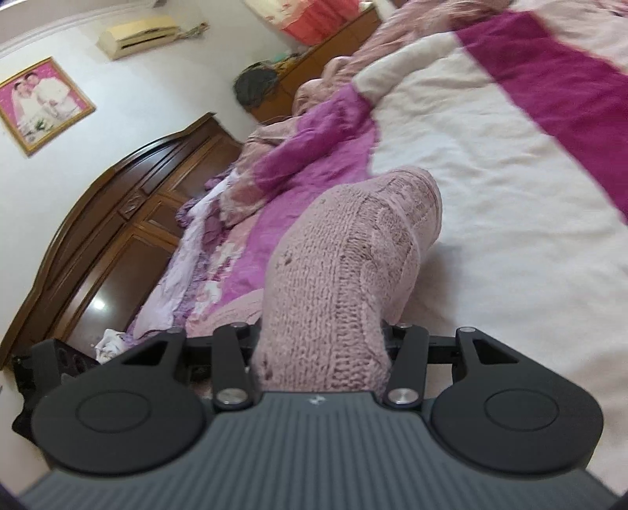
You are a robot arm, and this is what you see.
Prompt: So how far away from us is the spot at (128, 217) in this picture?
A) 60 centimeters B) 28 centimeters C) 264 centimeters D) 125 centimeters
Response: D)

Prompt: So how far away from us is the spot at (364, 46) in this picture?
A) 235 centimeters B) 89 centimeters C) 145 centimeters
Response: B)

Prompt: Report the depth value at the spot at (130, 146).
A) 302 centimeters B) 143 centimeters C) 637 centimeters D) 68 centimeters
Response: B)

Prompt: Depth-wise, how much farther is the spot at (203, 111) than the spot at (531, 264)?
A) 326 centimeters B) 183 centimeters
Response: B)

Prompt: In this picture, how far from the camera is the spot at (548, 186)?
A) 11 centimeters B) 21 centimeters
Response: B)

